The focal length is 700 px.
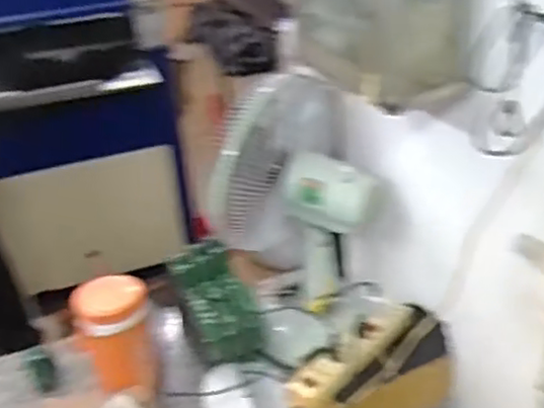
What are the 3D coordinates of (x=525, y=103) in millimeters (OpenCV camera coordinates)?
(303, -119, 834)

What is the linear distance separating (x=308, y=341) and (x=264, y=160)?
46.0 centimetres

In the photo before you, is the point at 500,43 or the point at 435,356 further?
the point at 435,356

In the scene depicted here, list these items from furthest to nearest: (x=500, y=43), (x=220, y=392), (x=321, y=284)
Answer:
(x=321, y=284) → (x=220, y=392) → (x=500, y=43)

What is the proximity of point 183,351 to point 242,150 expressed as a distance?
494 millimetres

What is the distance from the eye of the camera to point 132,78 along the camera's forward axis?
235.9cm

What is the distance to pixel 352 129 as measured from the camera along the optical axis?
4.571 ft

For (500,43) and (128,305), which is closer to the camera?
(500,43)

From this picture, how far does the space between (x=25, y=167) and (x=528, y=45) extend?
1.843 meters

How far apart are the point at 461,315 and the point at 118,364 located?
672 millimetres

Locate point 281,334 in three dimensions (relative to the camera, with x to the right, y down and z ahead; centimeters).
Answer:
(2.1, 28.7, 153.4)

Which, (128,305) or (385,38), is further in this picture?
(128,305)

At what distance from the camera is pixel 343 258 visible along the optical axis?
1.550m

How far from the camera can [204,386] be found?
1.311m

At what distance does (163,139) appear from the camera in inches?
103.94

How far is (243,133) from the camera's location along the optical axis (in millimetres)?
1276

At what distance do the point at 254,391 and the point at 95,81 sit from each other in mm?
1352

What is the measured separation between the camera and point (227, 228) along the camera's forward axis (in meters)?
1.287

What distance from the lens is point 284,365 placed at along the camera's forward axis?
1511 millimetres

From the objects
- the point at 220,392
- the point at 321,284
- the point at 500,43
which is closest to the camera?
the point at 500,43

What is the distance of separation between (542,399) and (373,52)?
1.928 ft

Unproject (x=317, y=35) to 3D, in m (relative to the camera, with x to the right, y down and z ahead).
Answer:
(0.070, -0.254, 1.070)

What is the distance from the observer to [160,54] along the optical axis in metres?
2.453
